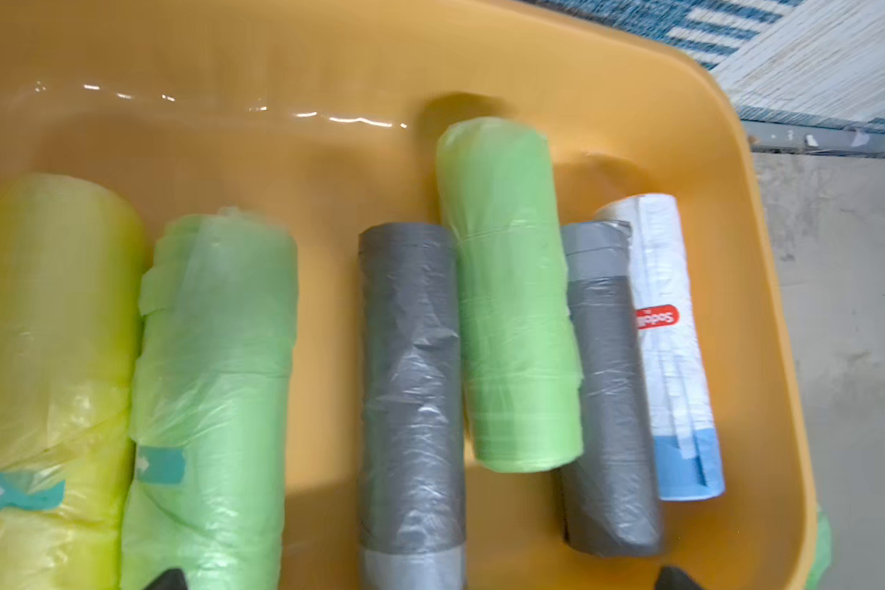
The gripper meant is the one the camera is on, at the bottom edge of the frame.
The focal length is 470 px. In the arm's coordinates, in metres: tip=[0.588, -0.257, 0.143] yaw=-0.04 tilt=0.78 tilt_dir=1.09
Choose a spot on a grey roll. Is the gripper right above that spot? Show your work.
Grey roll: at (411, 488)
Going straight down, the gripper lands at: (321, 508)
Offset right in the image ≈ 0.023 m
Offset up in the image ≈ 0.011 m
Image right, in the arm's axes = (cos(yaw), sin(yaw)) = (cos(-0.04), sin(-0.04)) = (0.999, -0.040)
Image up, in the arm's axes = (-sin(yaw), cos(yaw)) = (0.040, 0.999)
Move = offset right × image right + offset up × image up = 0.023 × (0.999, -0.040) + 0.011 × (0.040, 0.999) = (0.023, 0.010) m
Target = tip + move = (0.588, -0.257) + (0.023, 0.010) = (0.611, -0.247) m
Length of the move = √(0.023² + 0.010²) = 0.025 m
Lined up (within 0.02 m)? 0.025 ≥ 0.02, so no
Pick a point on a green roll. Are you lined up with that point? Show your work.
Green roll: at (495, 171)
Going straight down, the gripper lands at: (321, 508)
Offset right in the image ≈ 0.057 m
Offset up in the image ≈ 0.127 m
Image right, in the arm's axes = (cos(yaw), sin(yaw)) = (cos(-0.04), sin(-0.04)) = (0.999, -0.040)
Image up, in the arm's axes = (-sin(yaw), cos(yaw)) = (0.040, 0.999)
Move = offset right × image right + offset up × image up = 0.057 × (0.999, -0.040) + 0.127 × (0.040, 0.999) = (0.062, 0.125) m
Target = tip + move = (0.588, -0.257) + (0.062, 0.125) = (0.650, -0.132) m
Length of the move = √(0.062² + 0.125²) = 0.140 m
Lined up (within 0.02 m)? 0.140 ≥ 0.02, so no
